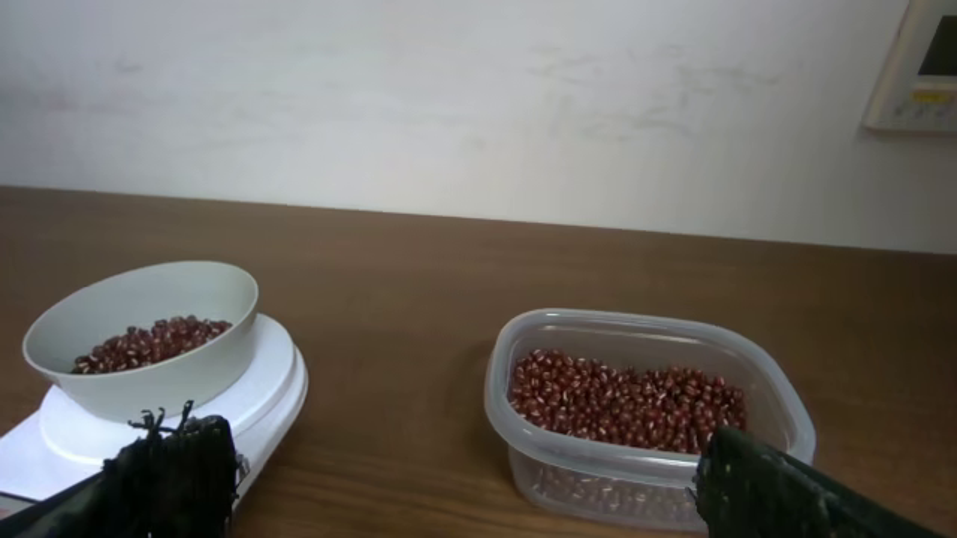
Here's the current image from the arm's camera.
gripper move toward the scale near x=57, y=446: 22.8 cm to the left, then 12.6 cm down, then 12.4 cm forward
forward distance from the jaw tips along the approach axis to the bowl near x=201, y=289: 22.9 cm
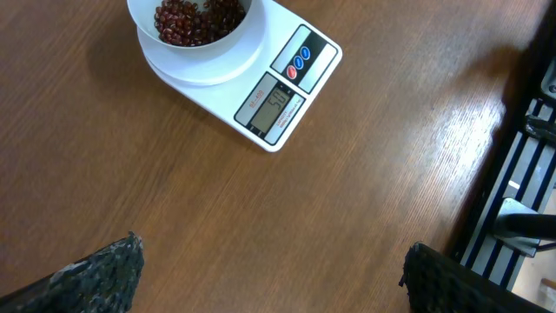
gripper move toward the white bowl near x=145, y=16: 13.1 cm to the left, then 7.6 cm up, then 23.7 cm forward
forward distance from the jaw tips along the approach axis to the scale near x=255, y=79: 25.3 cm
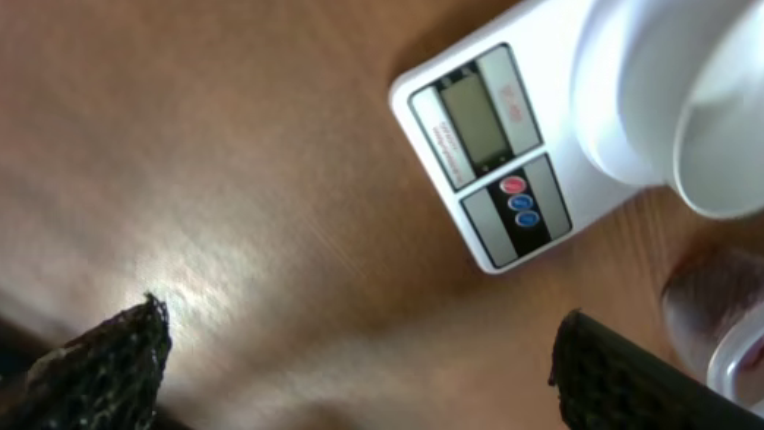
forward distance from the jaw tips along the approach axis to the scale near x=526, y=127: 16.6 cm
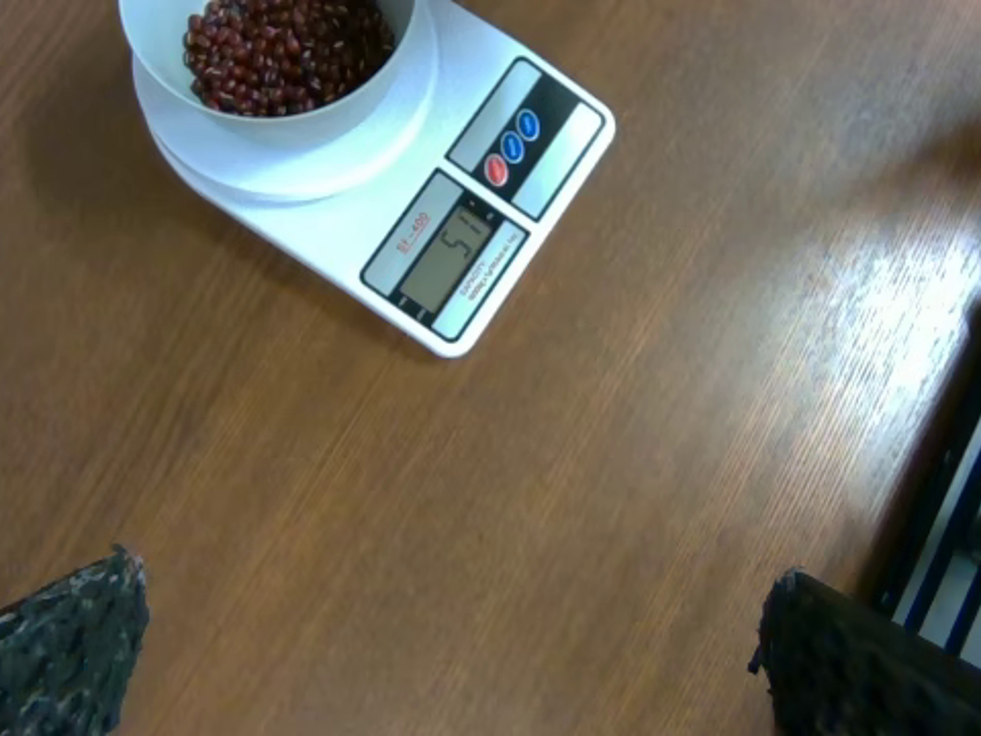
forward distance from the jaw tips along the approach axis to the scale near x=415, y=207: 24.8 cm
